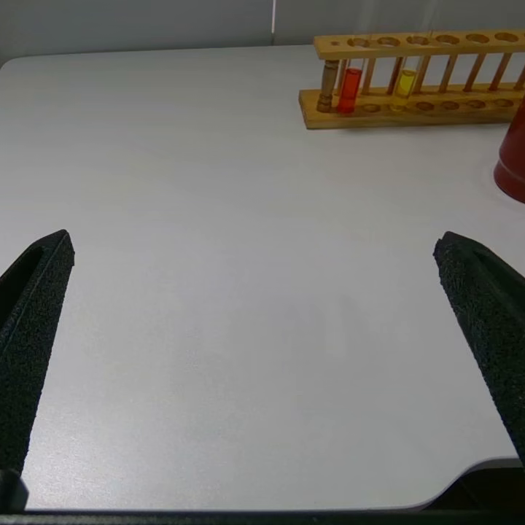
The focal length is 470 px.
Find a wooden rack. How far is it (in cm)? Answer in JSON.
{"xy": [469, 103], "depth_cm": 50.6}
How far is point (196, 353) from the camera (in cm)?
33.0
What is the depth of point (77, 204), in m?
0.44
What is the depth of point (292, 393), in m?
0.31
